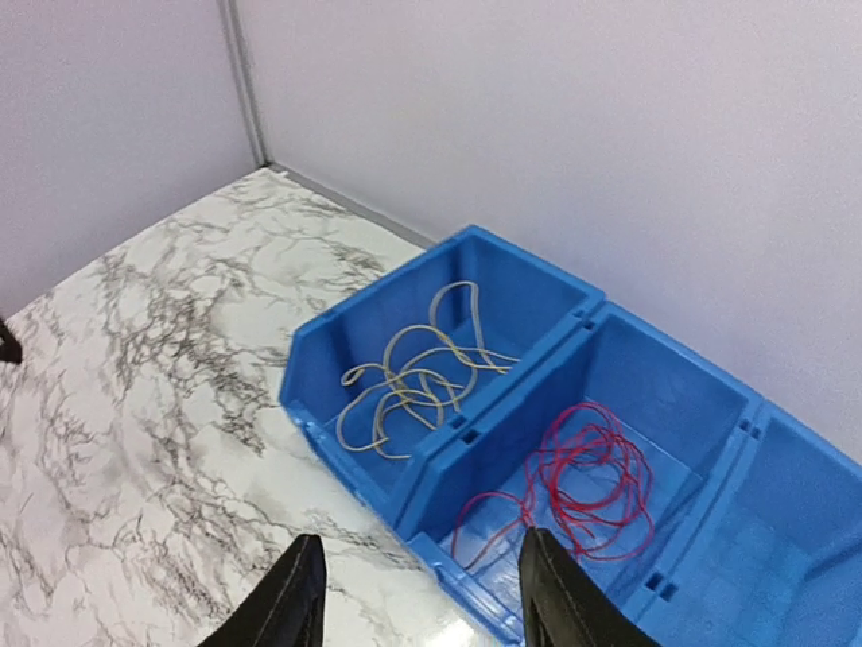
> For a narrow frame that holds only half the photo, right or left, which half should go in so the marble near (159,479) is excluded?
Right.
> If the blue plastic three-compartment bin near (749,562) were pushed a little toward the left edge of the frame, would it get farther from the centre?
No.
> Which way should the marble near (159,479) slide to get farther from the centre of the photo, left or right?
Left.
